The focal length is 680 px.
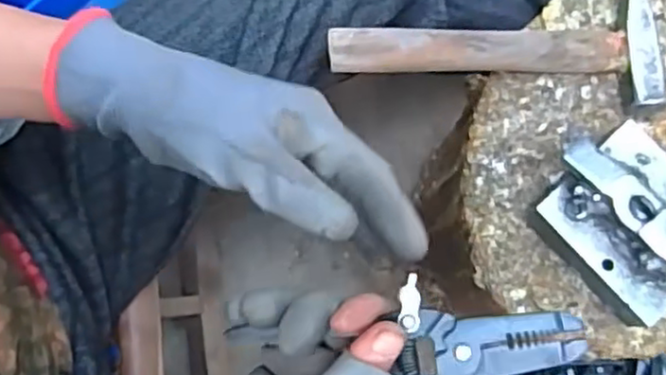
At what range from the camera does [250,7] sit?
44.9 cm

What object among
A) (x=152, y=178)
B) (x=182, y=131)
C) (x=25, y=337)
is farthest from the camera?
(x=152, y=178)

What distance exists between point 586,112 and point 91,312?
13.63 inches

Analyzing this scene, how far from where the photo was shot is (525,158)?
17.07 inches

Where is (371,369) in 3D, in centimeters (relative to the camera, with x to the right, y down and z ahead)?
(1.6, 7.4, 27.5)

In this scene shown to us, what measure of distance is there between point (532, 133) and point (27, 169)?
32.2cm

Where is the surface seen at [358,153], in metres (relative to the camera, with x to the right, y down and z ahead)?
(0.011, -0.015, 0.302)

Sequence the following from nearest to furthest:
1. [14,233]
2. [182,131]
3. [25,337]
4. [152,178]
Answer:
[182,131] → [25,337] → [14,233] → [152,178]

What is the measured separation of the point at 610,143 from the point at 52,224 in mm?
347

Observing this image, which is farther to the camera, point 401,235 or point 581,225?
point 581,225

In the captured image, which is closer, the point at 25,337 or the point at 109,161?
the point at 25,337

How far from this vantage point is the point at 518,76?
444mm

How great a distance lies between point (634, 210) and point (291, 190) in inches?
8.37

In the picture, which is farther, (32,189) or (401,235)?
(32,189)

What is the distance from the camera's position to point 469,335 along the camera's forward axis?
28.5cm

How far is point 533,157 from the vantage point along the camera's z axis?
43.4cm

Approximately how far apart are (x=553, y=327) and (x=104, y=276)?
29.9cm

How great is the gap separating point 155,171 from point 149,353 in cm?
14.3

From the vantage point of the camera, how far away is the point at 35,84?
31.2cm

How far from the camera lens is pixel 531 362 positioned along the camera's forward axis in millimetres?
281

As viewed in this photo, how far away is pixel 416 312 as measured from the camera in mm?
286

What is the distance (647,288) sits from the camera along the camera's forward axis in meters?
0.38

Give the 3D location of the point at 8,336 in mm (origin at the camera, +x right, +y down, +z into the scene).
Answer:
(-170, 78, 353)
